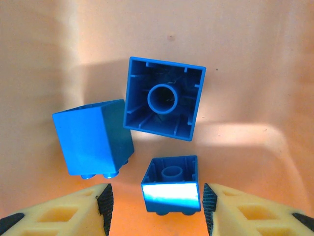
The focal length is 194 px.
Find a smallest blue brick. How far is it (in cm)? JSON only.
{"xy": [171, 192], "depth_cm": 9.8}
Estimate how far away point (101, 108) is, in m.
0.10
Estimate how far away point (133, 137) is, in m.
0.14
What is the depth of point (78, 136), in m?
0.11
